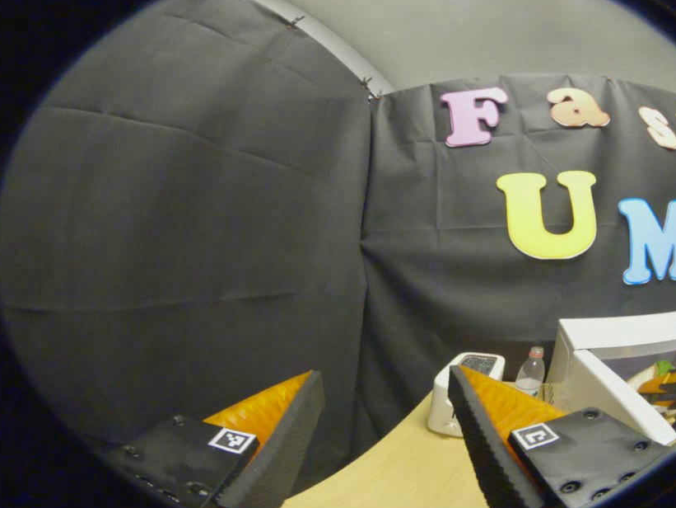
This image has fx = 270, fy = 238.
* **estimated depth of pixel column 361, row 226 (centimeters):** 100
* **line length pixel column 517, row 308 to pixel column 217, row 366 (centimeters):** 84
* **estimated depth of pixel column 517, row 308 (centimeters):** 65
